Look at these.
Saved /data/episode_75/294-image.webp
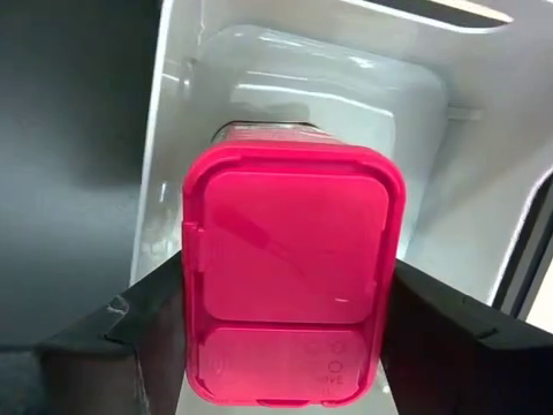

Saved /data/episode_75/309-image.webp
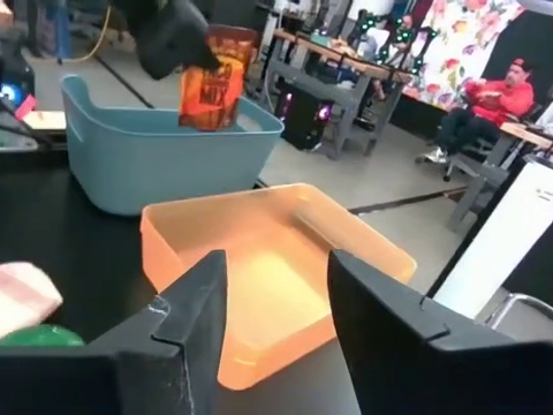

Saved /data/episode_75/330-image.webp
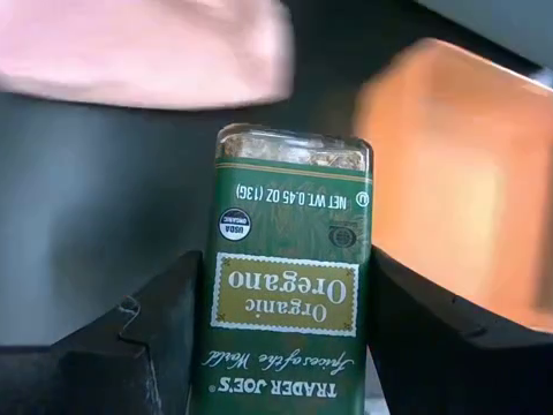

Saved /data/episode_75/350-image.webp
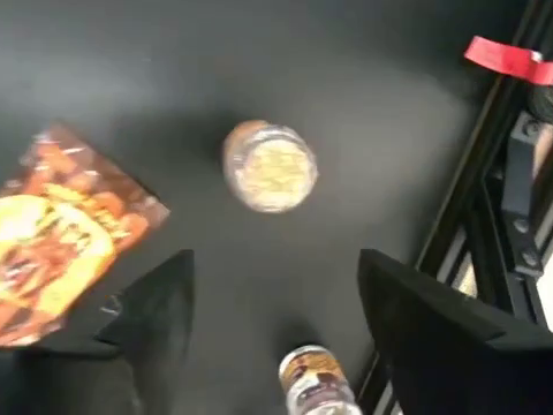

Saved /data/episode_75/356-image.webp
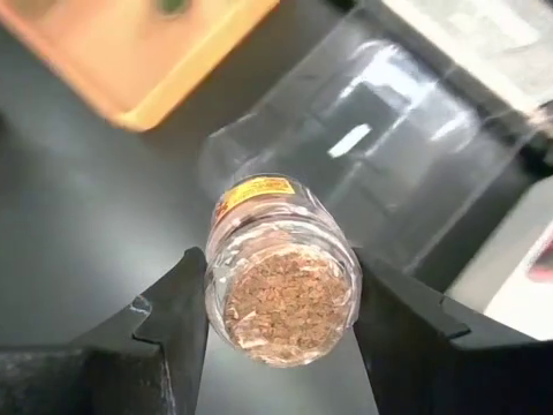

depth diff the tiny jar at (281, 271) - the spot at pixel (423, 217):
-29.2 centimetres
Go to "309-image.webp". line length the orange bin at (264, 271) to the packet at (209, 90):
22.0 centimetres
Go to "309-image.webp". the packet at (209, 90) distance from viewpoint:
42.8 centimetres
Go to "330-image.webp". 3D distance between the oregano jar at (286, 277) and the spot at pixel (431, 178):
29.3 centimetres
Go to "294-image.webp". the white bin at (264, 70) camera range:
16.3 centimetres
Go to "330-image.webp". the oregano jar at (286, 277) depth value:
9.1 centimetres
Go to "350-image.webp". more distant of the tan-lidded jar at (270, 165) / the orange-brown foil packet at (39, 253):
The orange-brown foil packet
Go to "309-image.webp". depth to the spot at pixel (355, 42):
361.0 centimetres
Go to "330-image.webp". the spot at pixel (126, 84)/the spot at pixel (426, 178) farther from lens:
The spot at pixel (426, 178)
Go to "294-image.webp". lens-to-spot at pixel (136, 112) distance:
16.1 centimetres
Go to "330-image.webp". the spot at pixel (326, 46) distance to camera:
30.3 centimetres
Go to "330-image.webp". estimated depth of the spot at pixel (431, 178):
34.7 centimetres
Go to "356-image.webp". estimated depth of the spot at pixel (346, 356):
35.6 centimetres
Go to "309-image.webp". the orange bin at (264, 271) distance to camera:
43.8 centimetres
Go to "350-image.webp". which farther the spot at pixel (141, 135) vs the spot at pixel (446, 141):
The spot at pixel (446, 141)
